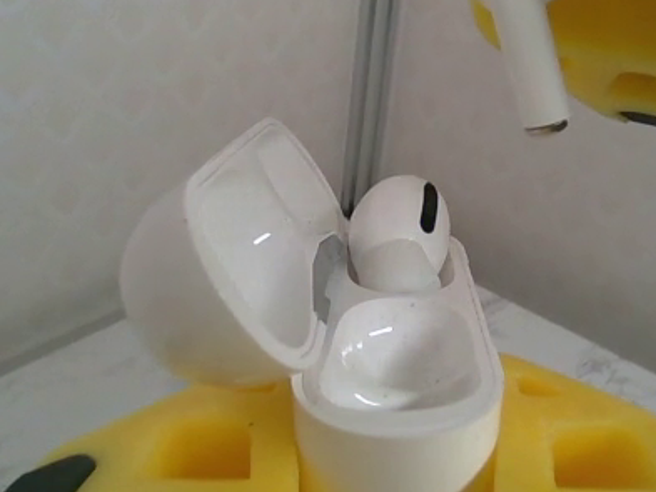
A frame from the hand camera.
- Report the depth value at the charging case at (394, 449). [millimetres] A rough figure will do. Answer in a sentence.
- That's 58 mm.
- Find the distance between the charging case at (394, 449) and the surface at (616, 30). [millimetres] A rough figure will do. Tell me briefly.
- Around 66 mm, point to point.
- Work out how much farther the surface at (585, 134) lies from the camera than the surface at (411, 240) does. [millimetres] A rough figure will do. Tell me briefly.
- Just about 552 mm.
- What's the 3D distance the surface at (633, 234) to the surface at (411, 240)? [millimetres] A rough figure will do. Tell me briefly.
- Best guess: 630 mm.
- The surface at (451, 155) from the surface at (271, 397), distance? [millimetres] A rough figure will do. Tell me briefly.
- Around 715 mm, point to point.
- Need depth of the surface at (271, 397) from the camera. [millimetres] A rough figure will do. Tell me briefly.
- Close to 74 mm.
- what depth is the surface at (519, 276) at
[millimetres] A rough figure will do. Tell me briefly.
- Roughly 752 mm.
